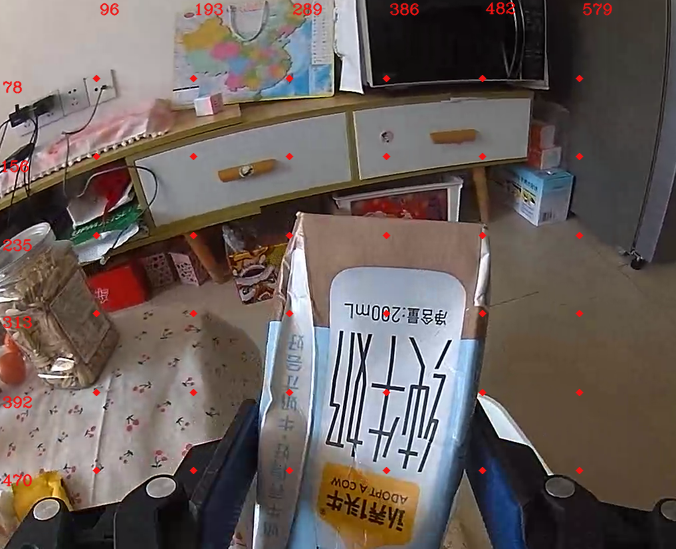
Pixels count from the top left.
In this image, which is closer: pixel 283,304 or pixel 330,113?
Pixel 283,304.
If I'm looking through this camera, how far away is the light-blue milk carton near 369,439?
Estimated at 9.1 centimeters.
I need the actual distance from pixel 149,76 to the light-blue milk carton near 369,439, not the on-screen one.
114.7 centimeters
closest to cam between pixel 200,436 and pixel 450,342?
Pixel 450,342, it seems.
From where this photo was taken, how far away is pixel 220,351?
Roughly 43.0 centimeters from the viewpoint.
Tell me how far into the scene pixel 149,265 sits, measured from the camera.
I'd say 103.9 centimeters.
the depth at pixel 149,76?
It's 93.2 centimeters away.
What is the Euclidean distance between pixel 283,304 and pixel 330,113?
82.2 centimeters or so.
